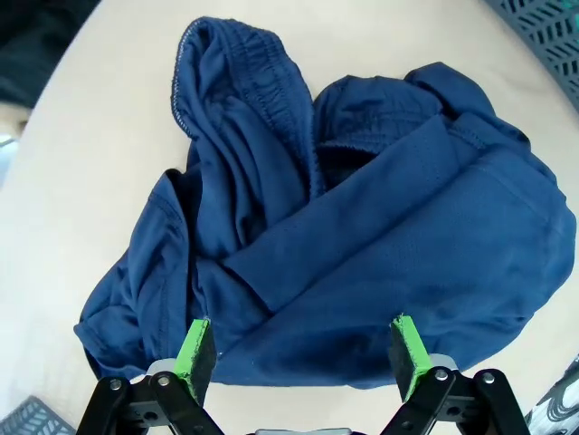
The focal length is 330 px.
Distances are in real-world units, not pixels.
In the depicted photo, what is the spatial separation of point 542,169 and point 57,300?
368 millimetres

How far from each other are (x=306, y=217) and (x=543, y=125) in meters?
0.225

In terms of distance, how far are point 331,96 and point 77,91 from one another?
0.628ft

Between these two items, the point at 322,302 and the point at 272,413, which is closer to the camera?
the point at 322,302

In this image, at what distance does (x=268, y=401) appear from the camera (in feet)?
0.818

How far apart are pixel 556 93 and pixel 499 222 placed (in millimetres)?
184

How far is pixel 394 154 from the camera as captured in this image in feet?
0.449

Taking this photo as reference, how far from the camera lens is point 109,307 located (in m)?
0.219

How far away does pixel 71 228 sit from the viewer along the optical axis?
22.1 cm

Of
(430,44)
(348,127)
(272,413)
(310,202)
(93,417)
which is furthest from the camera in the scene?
(272,413)

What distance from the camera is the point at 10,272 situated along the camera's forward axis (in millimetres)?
229

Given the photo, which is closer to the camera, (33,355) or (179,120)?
(179,120)

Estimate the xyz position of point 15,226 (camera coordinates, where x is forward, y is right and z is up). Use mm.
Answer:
(221, -247, -4)

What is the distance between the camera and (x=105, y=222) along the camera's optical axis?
0.722 ft

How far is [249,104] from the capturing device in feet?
0.524

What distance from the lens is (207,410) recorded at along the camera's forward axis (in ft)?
0.826

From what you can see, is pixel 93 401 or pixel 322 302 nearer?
pixel 93 401

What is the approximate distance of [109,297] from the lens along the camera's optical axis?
0.735 feet

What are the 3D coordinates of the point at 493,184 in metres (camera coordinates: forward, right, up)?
(0.130, 0.093, 0.017)

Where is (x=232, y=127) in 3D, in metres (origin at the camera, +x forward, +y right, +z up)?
(0.157, -0.029, 0.047)

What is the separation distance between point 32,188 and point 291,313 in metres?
0.239

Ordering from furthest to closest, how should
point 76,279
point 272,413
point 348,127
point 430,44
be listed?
point 272,413 > point 76,279 > point 430,44 > point 348,127

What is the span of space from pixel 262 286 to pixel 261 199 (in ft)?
0.134
